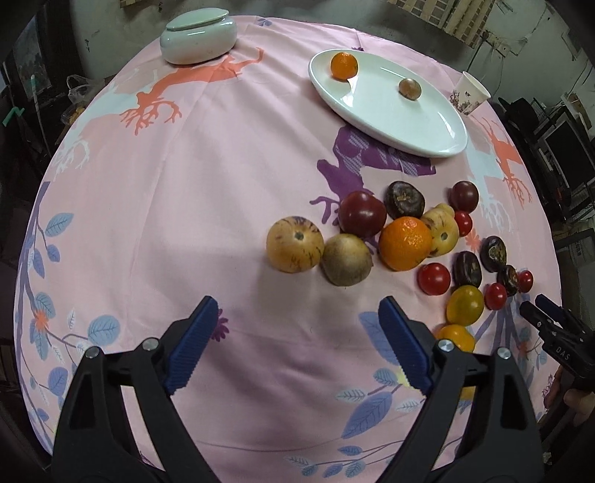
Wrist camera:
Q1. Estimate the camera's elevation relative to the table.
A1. 17.6 cm

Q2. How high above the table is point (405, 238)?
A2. 3.5 cm

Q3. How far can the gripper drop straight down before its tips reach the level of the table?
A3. 4.3 cm

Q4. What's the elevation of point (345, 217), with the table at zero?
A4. 2.0 cm

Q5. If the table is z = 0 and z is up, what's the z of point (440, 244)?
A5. 2.3 cm

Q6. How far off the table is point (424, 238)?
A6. 3.7 cm

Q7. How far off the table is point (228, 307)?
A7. 0.0 cm

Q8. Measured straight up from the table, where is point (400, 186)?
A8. 1.8 cm

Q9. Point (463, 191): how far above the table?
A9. 2.7 cm

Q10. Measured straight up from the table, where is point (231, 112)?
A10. 0.0 cm

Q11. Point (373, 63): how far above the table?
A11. 1.8 cm

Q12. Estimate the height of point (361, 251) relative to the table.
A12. 2.5 cm

